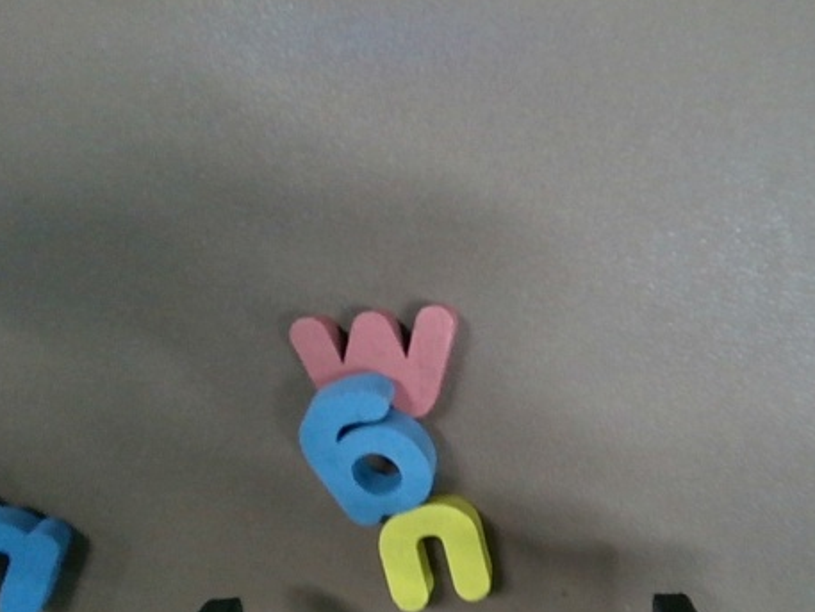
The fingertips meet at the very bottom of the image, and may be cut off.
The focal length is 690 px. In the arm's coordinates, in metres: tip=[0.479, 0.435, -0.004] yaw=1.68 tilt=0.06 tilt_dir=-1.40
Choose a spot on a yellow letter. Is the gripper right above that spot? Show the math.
Yellow letter: at (446, 520)
Going straight down, the gripper lands at: (451, 603)
Gap right in the picture ≈ 0.000 m
Gap up in the picture ≈ 0.023 m
Picture right, in the arm's axes = (cos(yaw), sin(yaw)) = (cos(1.68), sin(1.68)) = (-0.109, 0.994)
Picture up, in the arm's axes = (-sin(yaw), cos(yaw)) = (-0.994, -0.109)
Move = gap right * picture right + gap up * picture up = 0.000 * (-0.109, 0.994) + 0.023 * (-0.994, -0.109) = (-0.023, -0.003) m
New position = tip + move = (0.479, 0.435) + (-0.023, -0.003) = (0.456, 0.432) m
Distance to move = sqrt((-0.023)^2 + (-0.003)^2) = 0.023 m
Lined up (within 0.02 m)? 0.023 >= 0.02, so no
